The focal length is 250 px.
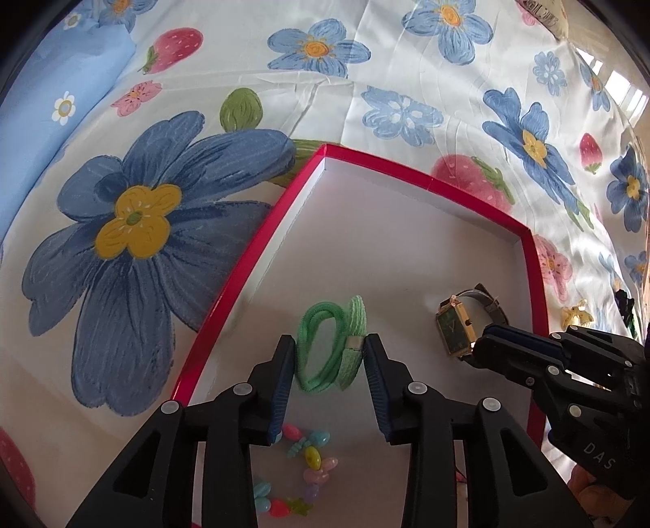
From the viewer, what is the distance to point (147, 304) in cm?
12.7

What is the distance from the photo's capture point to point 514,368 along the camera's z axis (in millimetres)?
94

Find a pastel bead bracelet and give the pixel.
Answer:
[313, 459]

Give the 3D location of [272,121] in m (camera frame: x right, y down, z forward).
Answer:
(-0.059, -0.162, 0.217)

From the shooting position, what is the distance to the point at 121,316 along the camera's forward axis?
11.9 centimetres

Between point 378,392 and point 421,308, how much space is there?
85mm

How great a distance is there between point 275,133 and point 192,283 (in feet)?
0.54

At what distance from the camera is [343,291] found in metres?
0.16

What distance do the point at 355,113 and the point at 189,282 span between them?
25.1 cm

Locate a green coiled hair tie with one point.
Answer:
[325,349]

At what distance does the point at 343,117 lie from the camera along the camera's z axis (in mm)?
241

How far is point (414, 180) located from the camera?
0.644 ft

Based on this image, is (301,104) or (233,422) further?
(301,104)

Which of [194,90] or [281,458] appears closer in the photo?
[281,458]

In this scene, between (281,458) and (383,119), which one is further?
(383,119)

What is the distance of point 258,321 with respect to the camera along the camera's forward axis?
141 mm

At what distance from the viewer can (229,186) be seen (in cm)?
17.4

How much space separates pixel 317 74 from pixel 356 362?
319 millimetres

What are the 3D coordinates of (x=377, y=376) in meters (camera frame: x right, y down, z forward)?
(0.019, 0.039, 0.091)

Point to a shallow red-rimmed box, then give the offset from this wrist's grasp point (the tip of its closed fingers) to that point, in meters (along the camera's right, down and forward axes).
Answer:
(284, 250), offset (-0.030, -0.053, 0.035)
